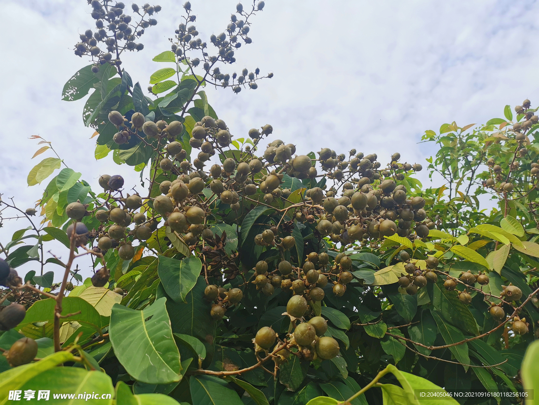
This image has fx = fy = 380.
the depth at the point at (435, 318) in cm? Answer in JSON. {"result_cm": 52.6}
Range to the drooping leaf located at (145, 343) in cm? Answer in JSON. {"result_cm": 33.1}
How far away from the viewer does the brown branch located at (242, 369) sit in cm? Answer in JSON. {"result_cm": 32.7}
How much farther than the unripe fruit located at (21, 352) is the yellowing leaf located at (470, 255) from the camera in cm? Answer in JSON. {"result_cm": 26.1}
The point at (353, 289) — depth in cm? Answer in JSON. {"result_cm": 56.6}
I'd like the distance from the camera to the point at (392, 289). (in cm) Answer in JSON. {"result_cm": 55.2}
